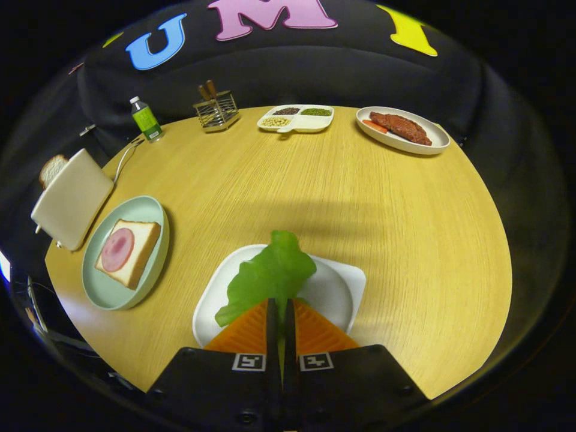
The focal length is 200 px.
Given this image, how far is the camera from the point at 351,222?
8.58 inches

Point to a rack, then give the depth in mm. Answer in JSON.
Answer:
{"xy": [216, 111], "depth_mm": 390}

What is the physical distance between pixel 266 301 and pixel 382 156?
1.013 ft

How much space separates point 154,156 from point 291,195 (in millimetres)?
440

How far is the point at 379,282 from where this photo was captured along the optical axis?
16.5 centimetres

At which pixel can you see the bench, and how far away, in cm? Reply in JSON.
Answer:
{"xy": [314, 186], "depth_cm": 26.5}

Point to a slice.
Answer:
(52,169)

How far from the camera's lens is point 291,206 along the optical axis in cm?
24.6

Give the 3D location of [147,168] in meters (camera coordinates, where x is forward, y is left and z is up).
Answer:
(0.388, 0.347, 0.140)

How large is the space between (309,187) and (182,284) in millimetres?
214

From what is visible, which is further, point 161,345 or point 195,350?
point 161,345

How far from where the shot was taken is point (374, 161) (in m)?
0.289

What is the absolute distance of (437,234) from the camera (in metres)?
0.188

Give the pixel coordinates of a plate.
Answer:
[104, 291]

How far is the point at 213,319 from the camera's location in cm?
15.4

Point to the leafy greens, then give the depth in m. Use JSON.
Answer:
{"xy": [268, 276], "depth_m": 0.152}

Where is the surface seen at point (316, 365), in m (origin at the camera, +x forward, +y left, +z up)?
(0.056, -0.012, -0.068)

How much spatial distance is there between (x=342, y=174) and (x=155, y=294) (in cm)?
31.2

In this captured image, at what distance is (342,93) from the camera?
470mm

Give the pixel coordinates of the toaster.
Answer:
(72, 198)

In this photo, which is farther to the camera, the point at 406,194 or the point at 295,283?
the point at 406,194

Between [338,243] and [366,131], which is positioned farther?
[366,131]

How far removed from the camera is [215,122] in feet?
1.358
